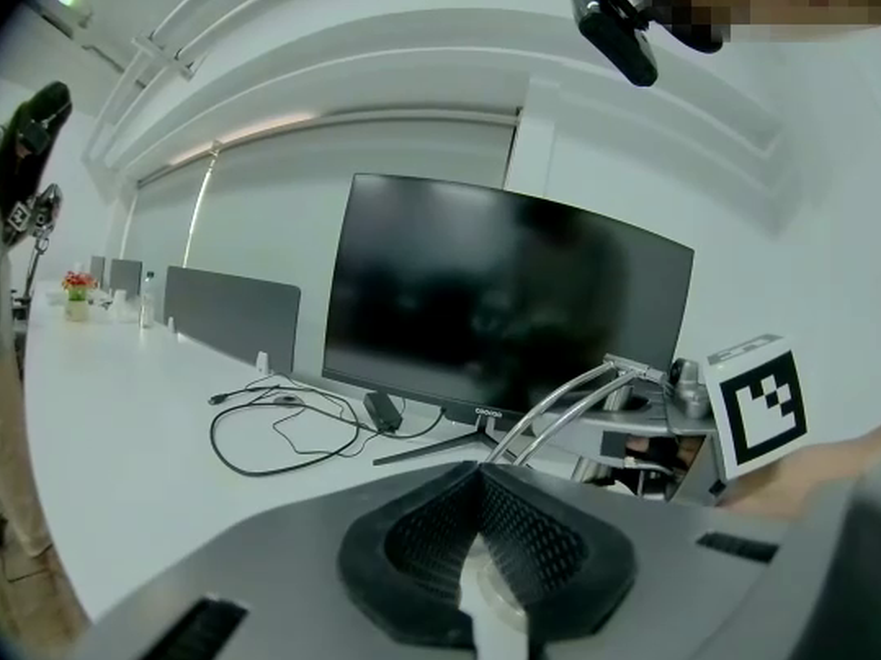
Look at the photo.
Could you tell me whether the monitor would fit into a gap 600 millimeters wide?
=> Yep
